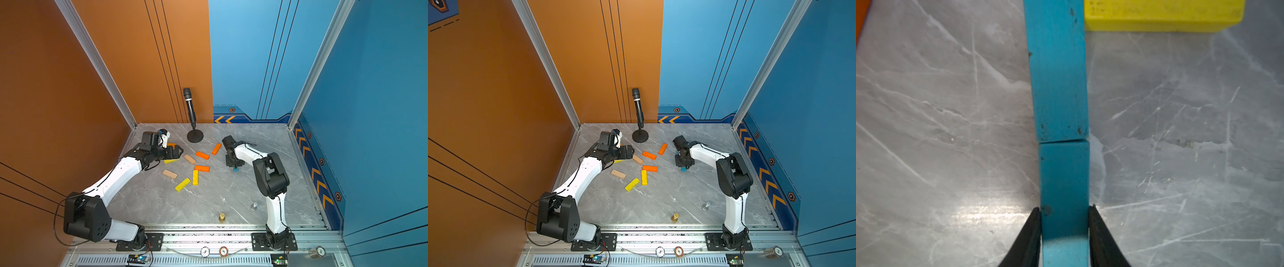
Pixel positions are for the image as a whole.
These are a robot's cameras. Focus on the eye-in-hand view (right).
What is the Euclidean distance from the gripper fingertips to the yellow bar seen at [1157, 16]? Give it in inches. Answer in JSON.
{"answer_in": 4.7}
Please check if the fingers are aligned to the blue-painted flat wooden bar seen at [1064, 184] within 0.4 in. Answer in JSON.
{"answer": false}
